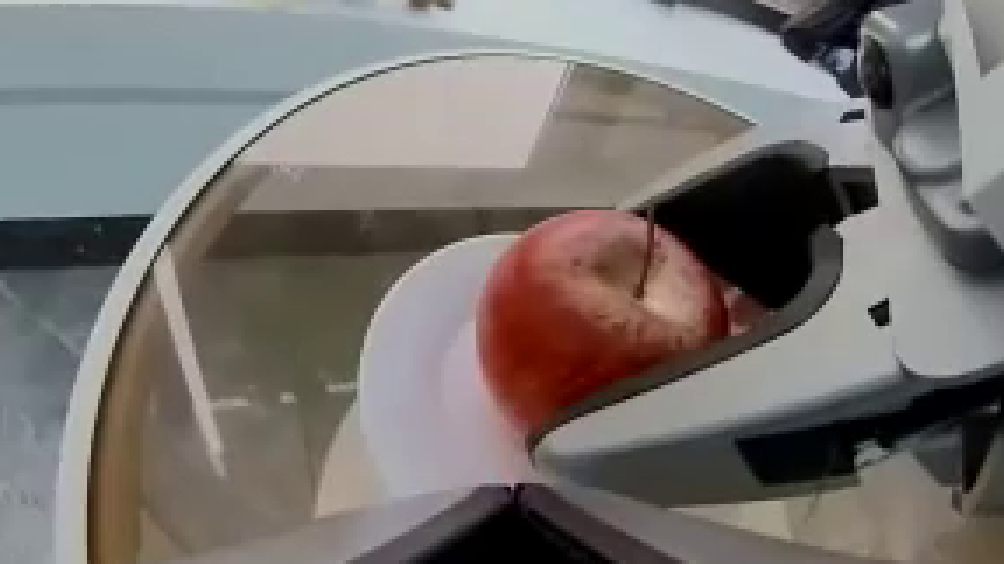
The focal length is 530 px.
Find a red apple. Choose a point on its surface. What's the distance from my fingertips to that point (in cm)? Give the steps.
Where the fingertips would meet: pixel (555, 480), depth ≈ 11.0 cm
Red apple: pixel (571, 317), depth ≈ 13.8 cm
Ahead = object depth - fingertip depth = 13.8 - 11.0 = 2.8 cm
Right of the fingertips ≈ 0.6 cm
Down from the fingertips ≈ -3.2 cm
Distance = sqrt(ahead^2 + right^2 + down^2) = sqrt(2.8^2 + 0.6^2 + (-3.2)^2) = 4.3 cm
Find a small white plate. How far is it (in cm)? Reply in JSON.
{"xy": [432, 429], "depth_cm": 18.0}
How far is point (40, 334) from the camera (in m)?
0.576
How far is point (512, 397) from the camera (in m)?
0.149
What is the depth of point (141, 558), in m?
0.125
